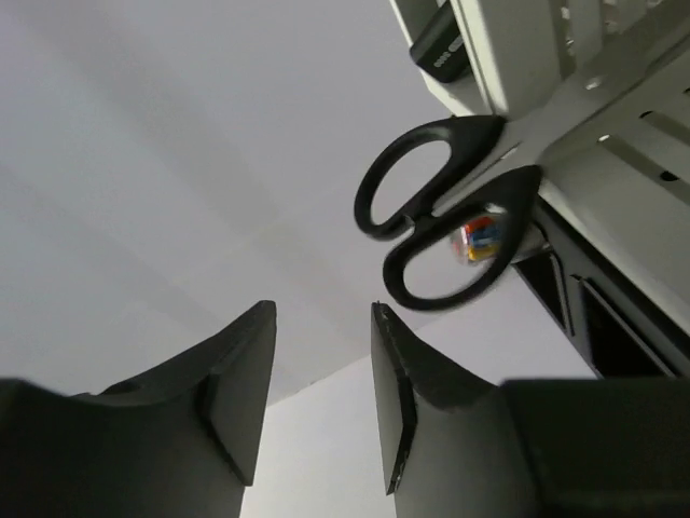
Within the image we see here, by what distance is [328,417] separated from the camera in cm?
81.4

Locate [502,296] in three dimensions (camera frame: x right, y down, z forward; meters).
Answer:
(0.308, 0.061, 0.782)

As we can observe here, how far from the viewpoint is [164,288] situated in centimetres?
61.0

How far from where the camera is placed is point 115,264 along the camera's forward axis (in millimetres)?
561

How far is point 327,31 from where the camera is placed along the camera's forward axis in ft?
1.39

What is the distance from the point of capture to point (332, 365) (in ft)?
2.77

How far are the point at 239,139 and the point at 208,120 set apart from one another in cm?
4.0

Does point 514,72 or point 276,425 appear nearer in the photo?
point 514,72

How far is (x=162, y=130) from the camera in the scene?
0.45 m

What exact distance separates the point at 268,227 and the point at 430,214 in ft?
1.44

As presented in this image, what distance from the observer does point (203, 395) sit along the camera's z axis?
2.89 inches

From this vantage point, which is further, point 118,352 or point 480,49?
point 118,352

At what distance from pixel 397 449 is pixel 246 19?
425 mm

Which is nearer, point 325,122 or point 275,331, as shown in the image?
point 275,331

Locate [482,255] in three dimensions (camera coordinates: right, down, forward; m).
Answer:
(0.071, -0.004, 0.205)

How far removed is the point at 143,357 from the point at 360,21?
598 mm

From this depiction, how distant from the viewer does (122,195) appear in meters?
0.49

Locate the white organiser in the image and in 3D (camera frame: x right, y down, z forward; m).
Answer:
(625, 174), at (0.082, -0.025, 0.119)

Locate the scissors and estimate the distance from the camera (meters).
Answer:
(474, 139), 0.142 meters
